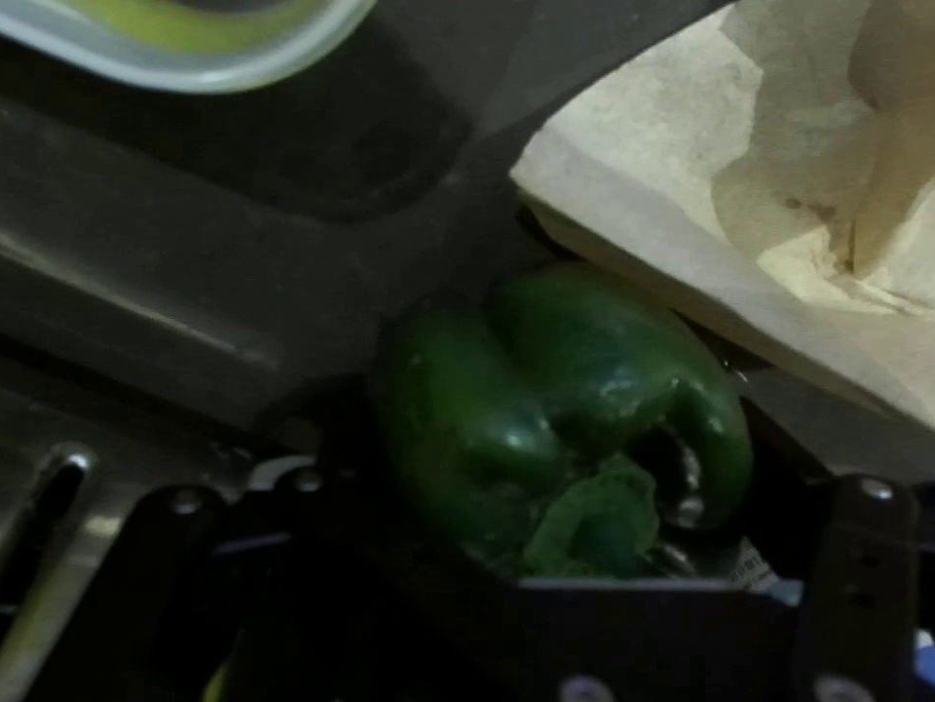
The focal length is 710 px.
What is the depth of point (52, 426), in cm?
15.8
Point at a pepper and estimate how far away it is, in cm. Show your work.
Pixel: (558, 410)
Opposite edges: (396, 478), (727, 382)
Size in the image = sqrt((727 - 396)^2 + (478 - 382)^2) = 345 px
True size ≈ 6.3 cm
Depth = focal length * true size / size in the image = 710 * 6.3 / 345 = 13.0 cm
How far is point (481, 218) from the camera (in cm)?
18.7
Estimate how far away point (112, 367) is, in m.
0.20
